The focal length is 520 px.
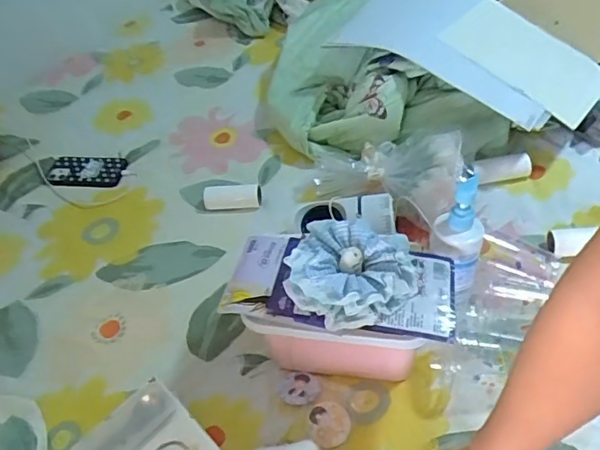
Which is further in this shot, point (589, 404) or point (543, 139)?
point (543, 139)

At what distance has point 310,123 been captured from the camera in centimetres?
102.4

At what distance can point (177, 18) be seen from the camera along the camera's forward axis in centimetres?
148.5

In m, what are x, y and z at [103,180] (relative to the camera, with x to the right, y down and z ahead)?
(-0.405, -0.093, 1.075)

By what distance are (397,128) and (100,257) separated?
1.898ft

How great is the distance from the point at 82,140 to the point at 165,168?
25.4 cm

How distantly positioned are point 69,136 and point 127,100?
0.578 ft

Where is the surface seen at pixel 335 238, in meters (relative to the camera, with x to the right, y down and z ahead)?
(0.042, 0.016, 0.618)

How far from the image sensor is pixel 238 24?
137.5cm

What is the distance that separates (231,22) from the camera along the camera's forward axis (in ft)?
4.563

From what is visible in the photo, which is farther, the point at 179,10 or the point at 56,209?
the point at 179,10

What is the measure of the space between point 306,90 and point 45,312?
2.088 ft

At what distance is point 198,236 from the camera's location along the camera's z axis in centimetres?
92.2

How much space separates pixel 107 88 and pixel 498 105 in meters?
0.932

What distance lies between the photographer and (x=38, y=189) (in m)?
1.072

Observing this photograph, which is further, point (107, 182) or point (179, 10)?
point (179, 10)

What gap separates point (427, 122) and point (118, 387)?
666mm

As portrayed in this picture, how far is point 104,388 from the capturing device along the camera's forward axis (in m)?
0.741

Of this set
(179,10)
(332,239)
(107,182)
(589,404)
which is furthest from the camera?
(179,10)

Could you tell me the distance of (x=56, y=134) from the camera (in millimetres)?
1160

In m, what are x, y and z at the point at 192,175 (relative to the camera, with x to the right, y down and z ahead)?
(-0.213, -0.098, 1.038)

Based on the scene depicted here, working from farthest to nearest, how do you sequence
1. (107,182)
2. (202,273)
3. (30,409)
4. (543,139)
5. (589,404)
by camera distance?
(107,182) > (543,139) > (202,273) > (30,409) > (589,404)

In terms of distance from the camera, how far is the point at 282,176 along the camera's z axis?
1011 mm
